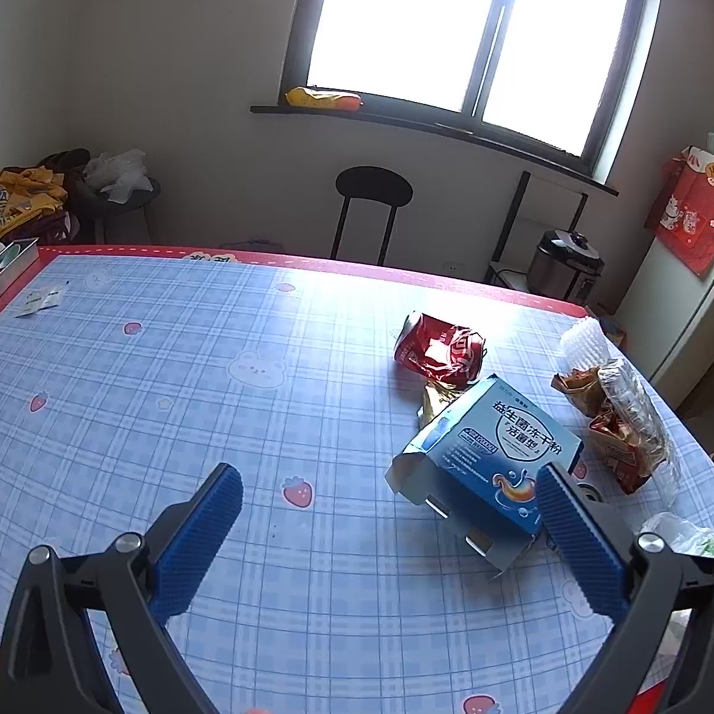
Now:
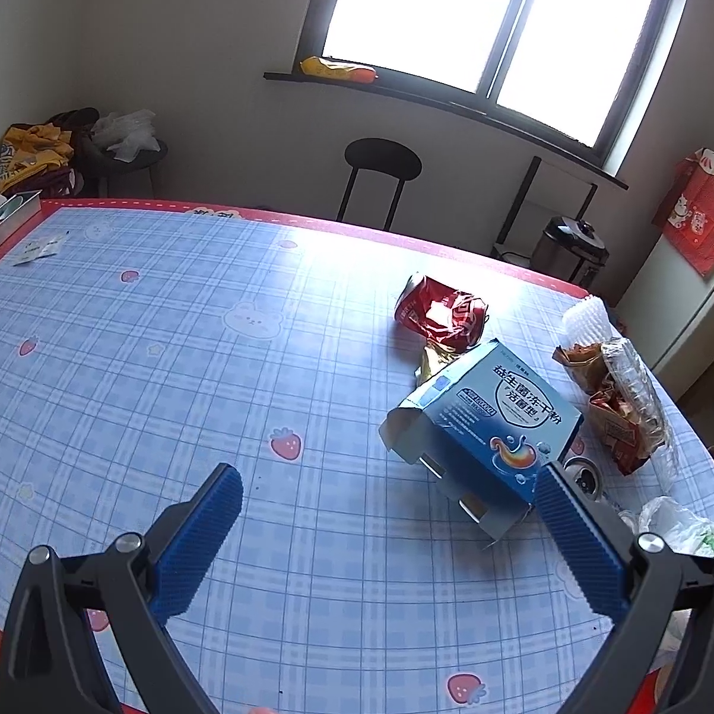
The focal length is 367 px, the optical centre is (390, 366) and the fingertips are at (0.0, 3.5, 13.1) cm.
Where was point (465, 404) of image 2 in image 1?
[467, 444]
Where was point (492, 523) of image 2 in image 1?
[498, 556]
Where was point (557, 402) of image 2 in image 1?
[557, 432]
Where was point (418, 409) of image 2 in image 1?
[422, 453]
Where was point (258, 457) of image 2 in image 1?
[272, 507]
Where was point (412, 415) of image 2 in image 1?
[416, 460]
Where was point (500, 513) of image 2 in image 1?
[505, 545]
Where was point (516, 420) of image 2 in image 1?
[517, 455]
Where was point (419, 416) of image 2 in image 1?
[422, 460]
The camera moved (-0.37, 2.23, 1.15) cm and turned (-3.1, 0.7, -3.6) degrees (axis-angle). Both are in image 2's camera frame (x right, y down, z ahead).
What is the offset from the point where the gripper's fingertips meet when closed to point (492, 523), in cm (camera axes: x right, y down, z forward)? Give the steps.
Same point in image 1: (498, 556)
Lens distortion: too large to triangulate
Depth by eye ≈ 24.6 cm
Right of the camera ≈ 7.5 cm
Down from the camera ≈ 11.6 cm
Offset = (right, down, depth) − fingertips = (7.5, 11.6, 24.6) − (0.0, 3.5, 13.1) = (7.5, 8.1, 11.5) cm
Between the fingers? no
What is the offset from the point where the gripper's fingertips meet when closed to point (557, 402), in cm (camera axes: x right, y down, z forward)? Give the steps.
Same point in image 1: (557, 432)
Lens distortion: too large to triangulate
Depth by eye ≈ 32.4 cm
Right of the camera ≈ 16.0 cm
Down from the camera ≈ 3.5 cm
Offset = (right, down, depth) − fingertips = (16.0, 3.5, 32.4) − (0.0, 3.5, 13.1) = (16.0, 0.0, 19.3) cm
Between the fingers? no
